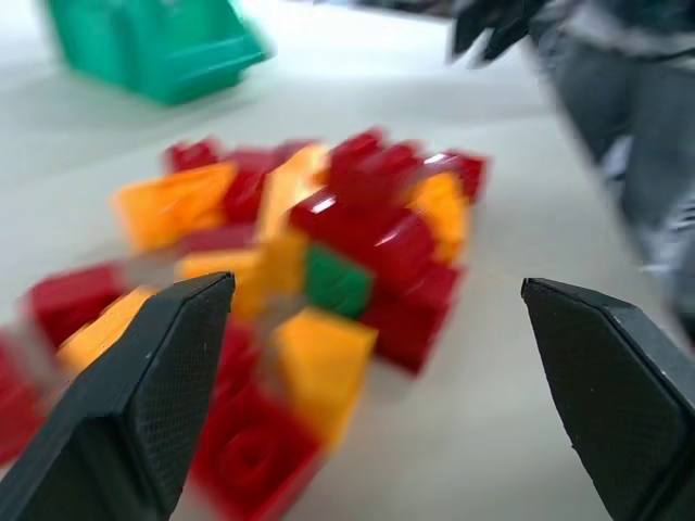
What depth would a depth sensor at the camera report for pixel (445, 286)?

Approximately 166 mm

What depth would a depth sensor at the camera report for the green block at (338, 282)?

Approximately 171 mm

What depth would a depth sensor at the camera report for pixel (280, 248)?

Approximately 176 mm

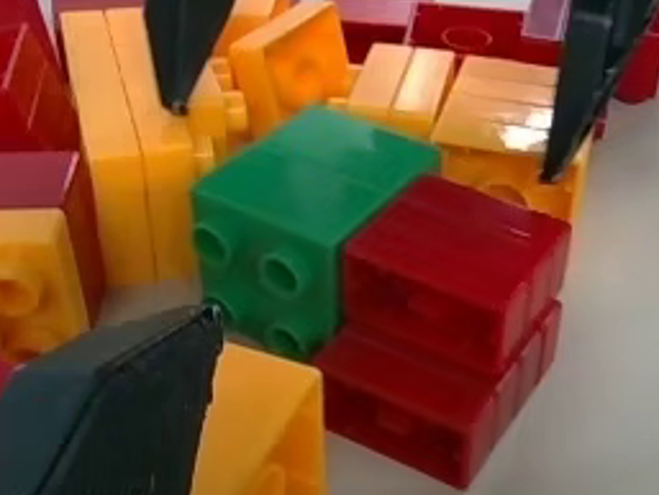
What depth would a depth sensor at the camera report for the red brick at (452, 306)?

Approximately 159 mm

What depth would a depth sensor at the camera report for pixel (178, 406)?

Approximately 94 mm

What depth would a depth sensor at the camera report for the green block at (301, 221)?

Approximately 172 mm

